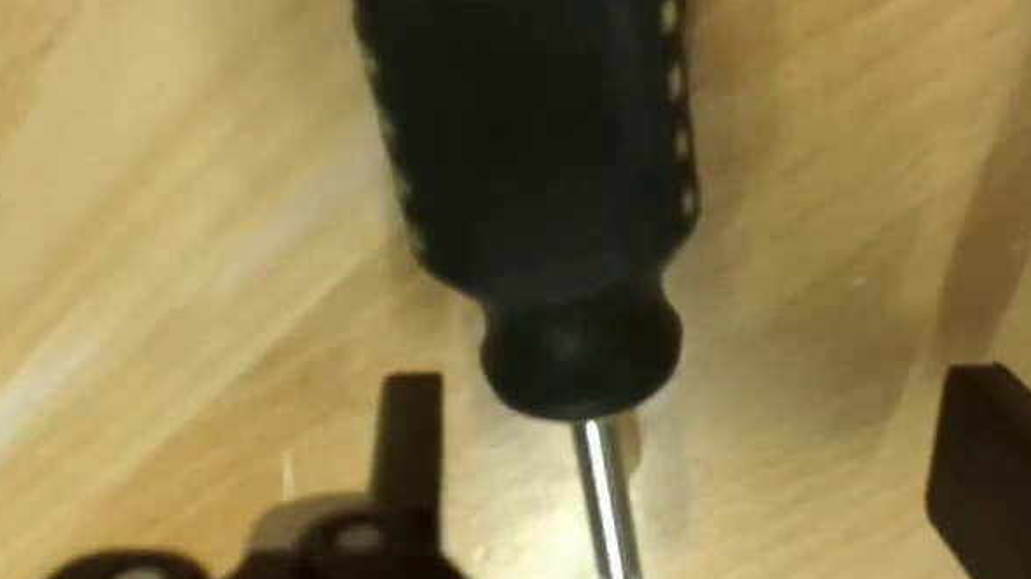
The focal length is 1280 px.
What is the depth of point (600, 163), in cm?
15.9
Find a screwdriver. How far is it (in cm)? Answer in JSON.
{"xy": [538, 105], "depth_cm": 15.6}
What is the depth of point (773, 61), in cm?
18.3
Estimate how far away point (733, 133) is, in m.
0.188
